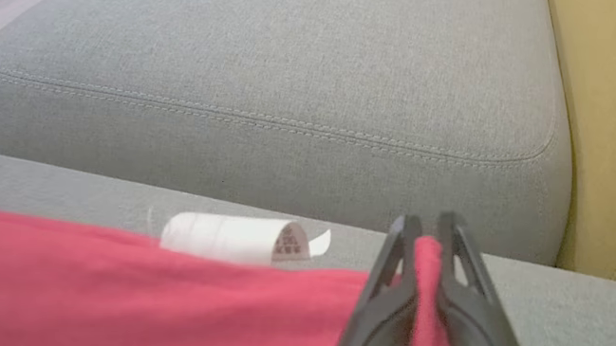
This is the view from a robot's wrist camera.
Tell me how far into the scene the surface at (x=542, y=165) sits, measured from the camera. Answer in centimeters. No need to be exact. 36 cm
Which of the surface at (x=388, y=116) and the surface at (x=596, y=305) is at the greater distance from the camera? the surface at (x=388, y=116)
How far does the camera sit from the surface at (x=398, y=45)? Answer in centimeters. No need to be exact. 43 cm
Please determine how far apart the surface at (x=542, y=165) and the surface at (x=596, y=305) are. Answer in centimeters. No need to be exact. 17 cm
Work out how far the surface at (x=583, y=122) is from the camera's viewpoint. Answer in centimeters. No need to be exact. 39 cm
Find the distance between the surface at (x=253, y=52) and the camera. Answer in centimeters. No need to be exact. 42 cm
